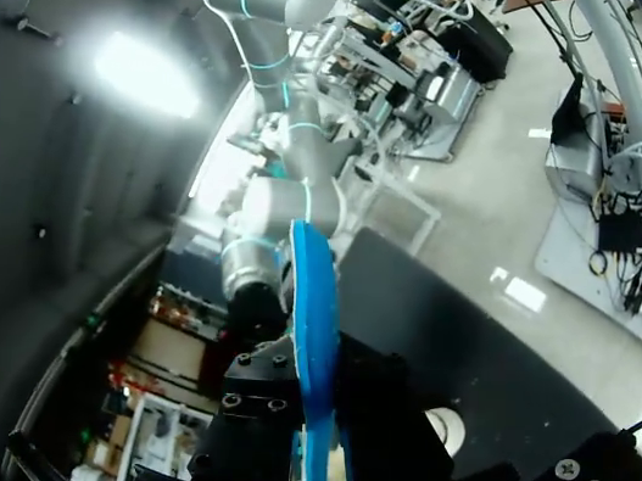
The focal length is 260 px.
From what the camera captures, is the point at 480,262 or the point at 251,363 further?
the point at 480,262

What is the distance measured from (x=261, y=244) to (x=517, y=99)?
179.2 cm

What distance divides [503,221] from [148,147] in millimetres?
4532

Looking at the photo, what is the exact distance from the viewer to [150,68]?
140.2cm

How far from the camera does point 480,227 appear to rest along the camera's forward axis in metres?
1.181

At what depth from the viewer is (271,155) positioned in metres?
1.473

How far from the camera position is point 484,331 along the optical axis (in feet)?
0.931

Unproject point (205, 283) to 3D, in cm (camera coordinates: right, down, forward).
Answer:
(-96.3, 35.5, 197.7)

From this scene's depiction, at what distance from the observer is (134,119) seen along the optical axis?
2.538m

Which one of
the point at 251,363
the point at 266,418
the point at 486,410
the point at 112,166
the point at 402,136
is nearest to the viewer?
the point at 266,418

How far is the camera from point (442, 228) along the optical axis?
1.454 metres

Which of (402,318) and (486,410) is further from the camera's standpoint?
(402,318)

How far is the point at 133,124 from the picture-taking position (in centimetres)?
257.5

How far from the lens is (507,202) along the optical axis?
1050 millimetres

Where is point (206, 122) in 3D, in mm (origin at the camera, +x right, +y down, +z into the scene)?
(-2233, -2319, 4312)

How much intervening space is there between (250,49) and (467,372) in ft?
2.069

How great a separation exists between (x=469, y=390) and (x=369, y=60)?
2120mm

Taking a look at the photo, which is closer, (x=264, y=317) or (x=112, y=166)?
(x=264, y=317)

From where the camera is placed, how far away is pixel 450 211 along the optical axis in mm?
1444

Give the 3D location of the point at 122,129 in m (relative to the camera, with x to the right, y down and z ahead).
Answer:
(-2.594, -1.461, 2.393)

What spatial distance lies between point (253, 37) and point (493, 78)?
193.8cm

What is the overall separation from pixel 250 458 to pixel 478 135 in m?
1.888

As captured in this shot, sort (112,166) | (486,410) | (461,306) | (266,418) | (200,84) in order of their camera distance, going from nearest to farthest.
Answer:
1. (266,418)
2. (486,410)
3. (461,306)
4. (112,166)
5. (200,84)
